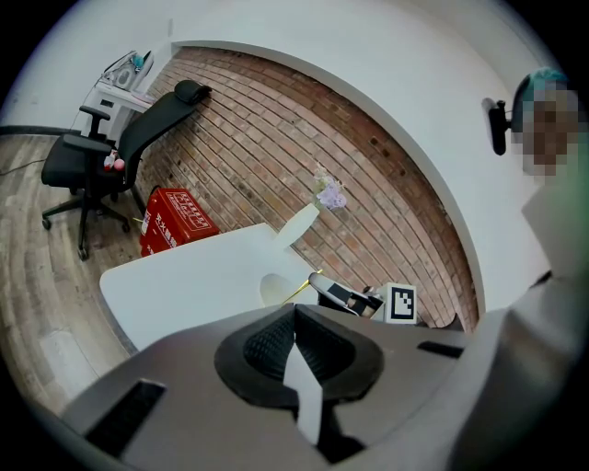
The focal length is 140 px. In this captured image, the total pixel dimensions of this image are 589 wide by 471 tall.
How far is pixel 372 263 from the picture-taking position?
0.627 metres

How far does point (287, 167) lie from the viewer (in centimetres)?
60.8

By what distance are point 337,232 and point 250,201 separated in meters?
0.447

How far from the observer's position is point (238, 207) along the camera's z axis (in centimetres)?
68.2

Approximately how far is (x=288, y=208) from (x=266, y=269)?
0.343 metres

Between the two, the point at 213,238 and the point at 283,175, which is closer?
the point at 213,238

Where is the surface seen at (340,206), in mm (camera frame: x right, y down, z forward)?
(157, -101, 461)

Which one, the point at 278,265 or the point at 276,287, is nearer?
the point at 276,287

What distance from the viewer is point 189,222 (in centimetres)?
56.9

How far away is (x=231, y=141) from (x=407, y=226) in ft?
3.280

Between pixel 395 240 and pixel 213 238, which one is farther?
pixel 395 240

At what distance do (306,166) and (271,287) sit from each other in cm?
55.6

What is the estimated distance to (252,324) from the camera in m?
0.070

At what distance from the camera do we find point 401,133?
401 mm

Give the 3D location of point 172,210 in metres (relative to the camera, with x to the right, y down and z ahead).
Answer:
(-0.582, -0.122, 0.533)

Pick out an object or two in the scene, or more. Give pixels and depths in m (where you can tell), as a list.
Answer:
- cup (271, 289): 0.216 m
- brick wall (387, 175): 0.539 m
- vase (297, 224): 0.517 m
- spoon (297, 291)

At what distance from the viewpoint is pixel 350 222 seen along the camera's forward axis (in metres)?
0.610

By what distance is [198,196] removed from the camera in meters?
0.714
